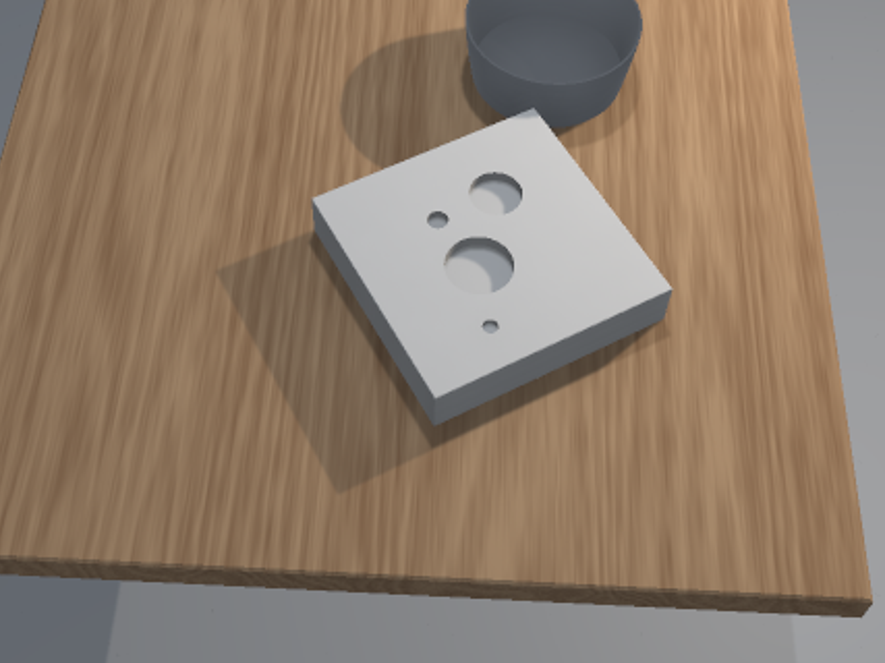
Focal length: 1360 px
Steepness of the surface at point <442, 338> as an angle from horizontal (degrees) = 0
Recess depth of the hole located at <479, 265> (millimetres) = 10
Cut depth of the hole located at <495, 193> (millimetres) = 9
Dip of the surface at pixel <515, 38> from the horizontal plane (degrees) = 0
